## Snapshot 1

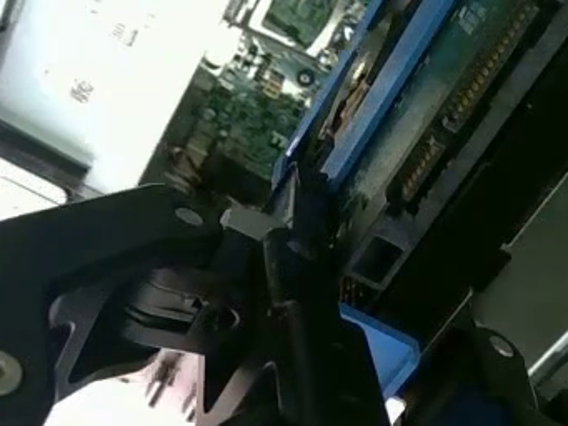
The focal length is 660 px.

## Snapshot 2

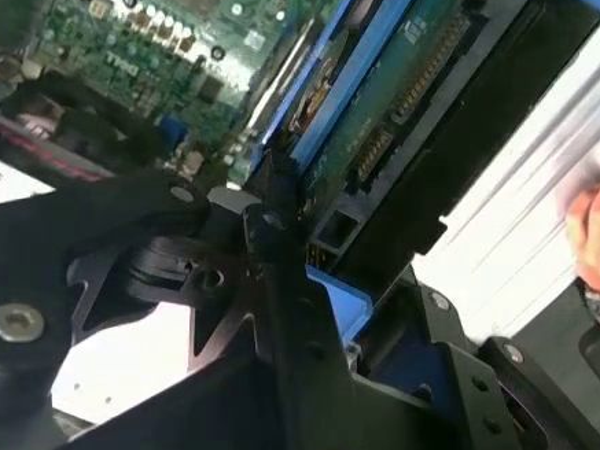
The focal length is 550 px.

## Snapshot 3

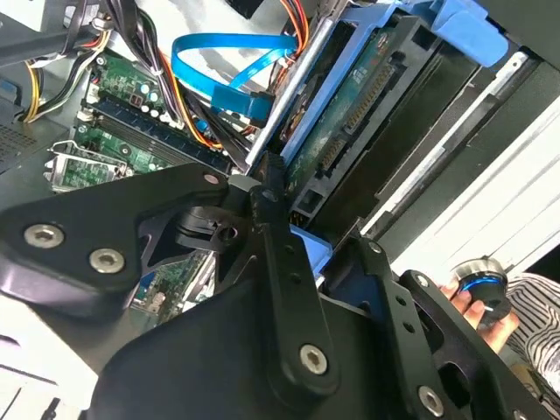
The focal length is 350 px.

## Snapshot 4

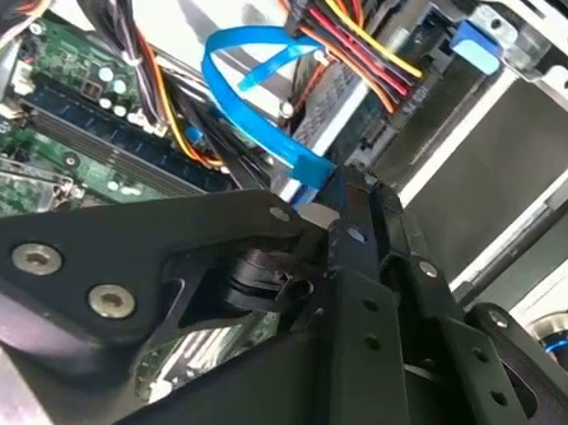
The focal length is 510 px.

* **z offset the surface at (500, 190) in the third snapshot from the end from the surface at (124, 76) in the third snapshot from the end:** 7 centimetres
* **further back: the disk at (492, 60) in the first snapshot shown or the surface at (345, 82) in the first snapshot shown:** The surface at (345, 82) in the first snapshot shown
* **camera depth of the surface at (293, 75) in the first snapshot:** 44 centimetres
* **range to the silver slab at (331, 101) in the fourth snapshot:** 21 centimetres
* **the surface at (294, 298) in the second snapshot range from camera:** 9 centimetres
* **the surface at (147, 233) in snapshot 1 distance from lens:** 10 centimetres
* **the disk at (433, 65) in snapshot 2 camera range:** 11 centimetres
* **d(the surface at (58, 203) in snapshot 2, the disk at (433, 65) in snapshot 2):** 7 centimetres
